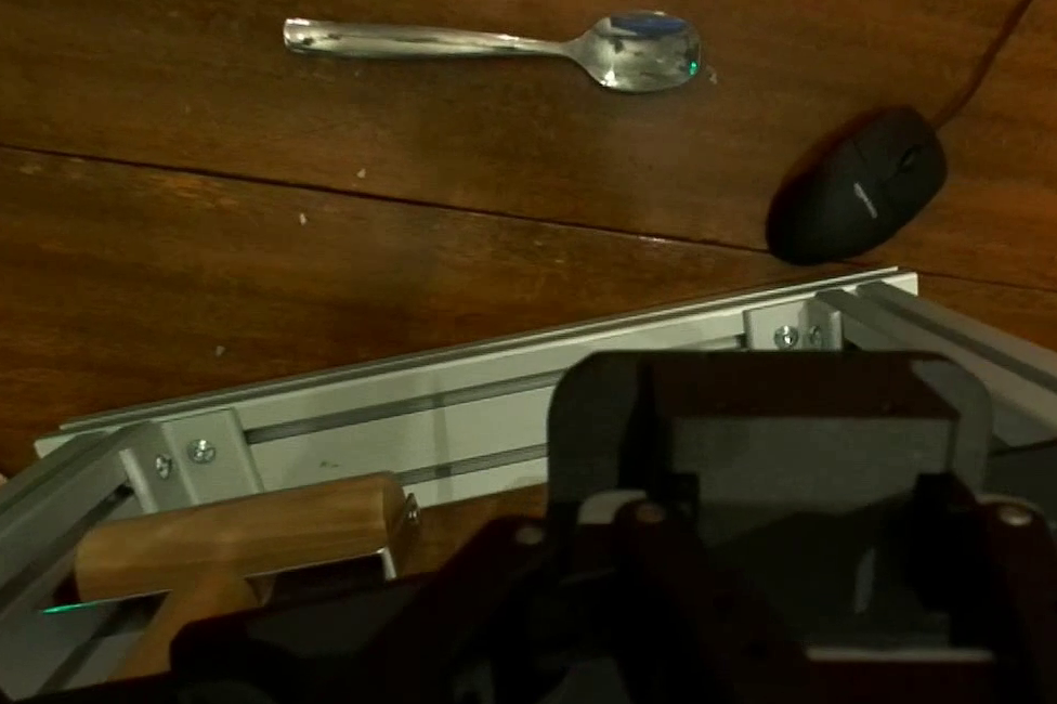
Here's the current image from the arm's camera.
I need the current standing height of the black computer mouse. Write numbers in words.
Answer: Three centimetres
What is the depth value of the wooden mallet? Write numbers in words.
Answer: Twenty-nine centimetres
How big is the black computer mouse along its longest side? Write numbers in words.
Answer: Eleven centimetres
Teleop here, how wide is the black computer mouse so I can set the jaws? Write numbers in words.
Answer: Six centimetres
